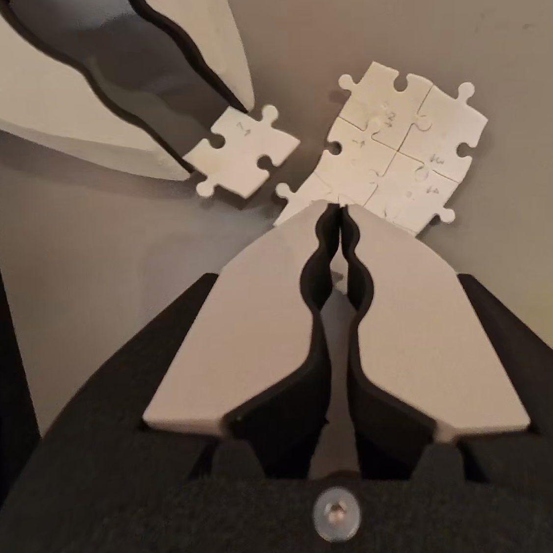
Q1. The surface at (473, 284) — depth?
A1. About 3 inches.

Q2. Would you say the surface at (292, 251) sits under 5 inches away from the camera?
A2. Yes.

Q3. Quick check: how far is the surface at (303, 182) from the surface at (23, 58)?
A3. About 4 inches.

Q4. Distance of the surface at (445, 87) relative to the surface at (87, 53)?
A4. About 7 inches.

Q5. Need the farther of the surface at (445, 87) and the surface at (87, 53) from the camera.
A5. The surface at (87, 53).

